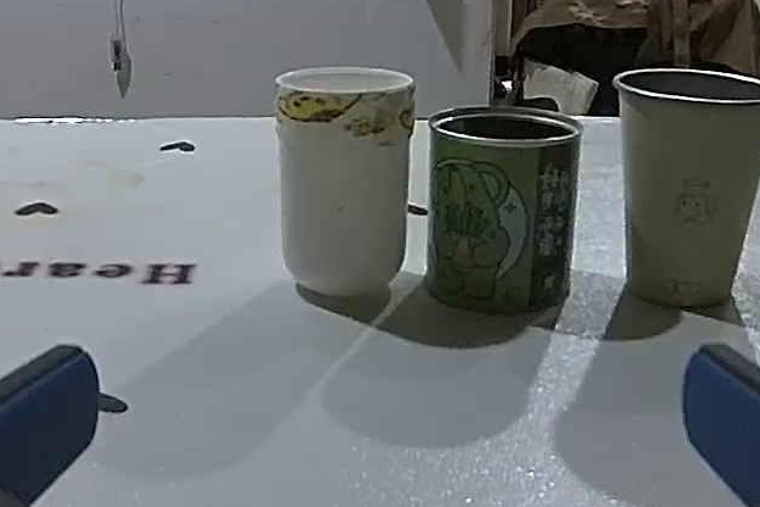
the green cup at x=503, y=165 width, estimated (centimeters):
6.7
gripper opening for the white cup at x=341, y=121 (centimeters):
5.8
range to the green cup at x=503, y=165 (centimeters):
39.9
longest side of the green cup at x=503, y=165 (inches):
4.0
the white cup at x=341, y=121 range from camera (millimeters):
399
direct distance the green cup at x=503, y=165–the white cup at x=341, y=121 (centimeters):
7.4
